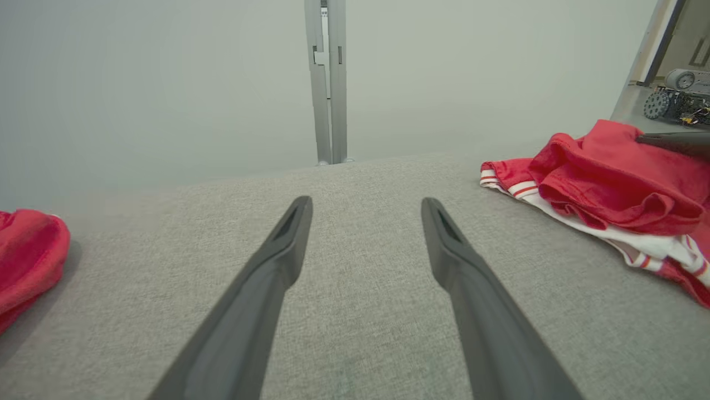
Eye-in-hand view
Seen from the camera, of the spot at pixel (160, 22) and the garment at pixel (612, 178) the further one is the spot at pixel (160, 22).
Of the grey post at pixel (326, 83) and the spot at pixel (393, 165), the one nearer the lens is the spot at pixel (393, 165).
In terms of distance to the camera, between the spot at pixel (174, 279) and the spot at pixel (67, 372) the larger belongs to the spot at pixel (174, 279).
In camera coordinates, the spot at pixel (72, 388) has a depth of 5.6in.
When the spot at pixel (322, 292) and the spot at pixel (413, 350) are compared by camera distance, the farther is the spot at pixel (322, 292).
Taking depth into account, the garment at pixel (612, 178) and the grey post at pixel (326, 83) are 21.0in apart.
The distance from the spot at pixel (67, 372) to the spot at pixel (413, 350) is 7.9in.
